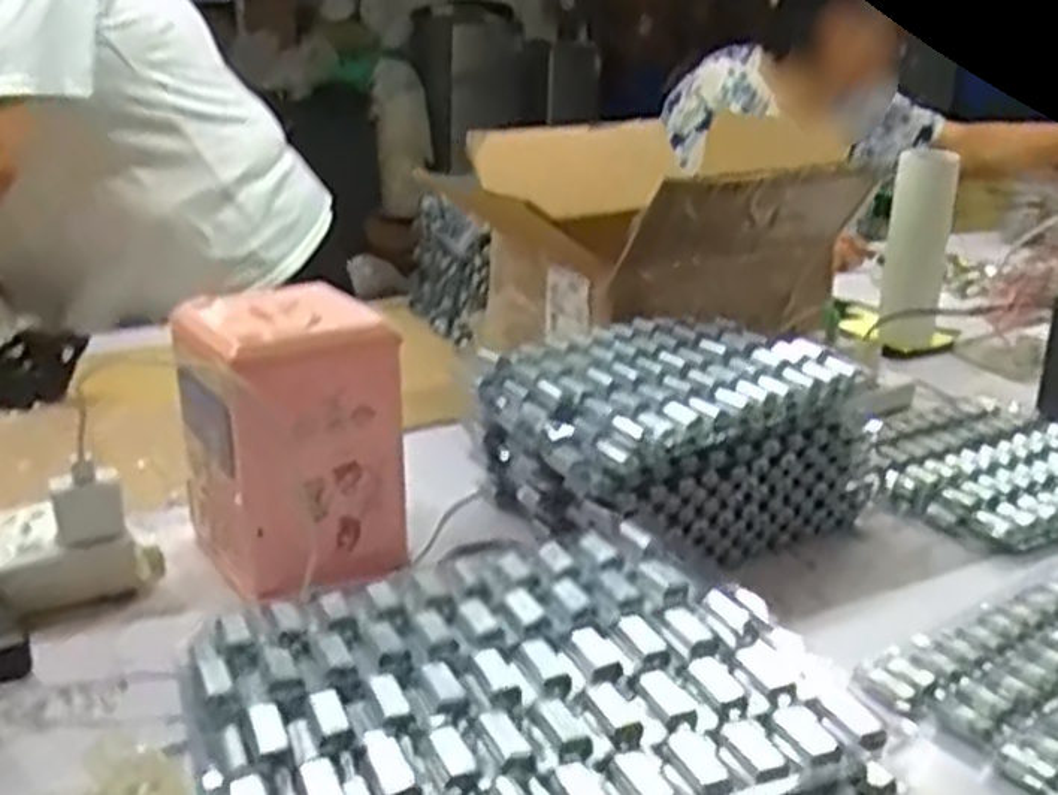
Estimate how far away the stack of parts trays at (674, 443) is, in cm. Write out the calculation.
Opposite edges: (479, 443), (875, 443)
True size ≈ 30.7 cm
Size in pixels = 875 - 479 = 396 px
Focal length ≈ 1080 px
Distance from the camera = focal length × true size / size in pixels = 1080 × 30.7 / 396 = 83.7 cm
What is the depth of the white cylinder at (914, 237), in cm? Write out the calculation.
Opposite edges: (933, 147), (903, 351)
True size ≈ 23.3 cm
Size in pixels = √((933 - 903)² + (351 - 147)²) = 206 px
Distance from the camera = focal length × true size / size in pixels = 1080 × 23.3 / 206 = 122.2 cm
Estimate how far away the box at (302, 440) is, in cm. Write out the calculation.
Opposite edges: (288, 285), (288, 596)
True size ≈ 21.9 cm
Size in pixels = 596 - 285 = 311 px
Distance from the camera = focal length × true size / size in pixels = 1080 × 21.9 / 311 = 76.1 cm
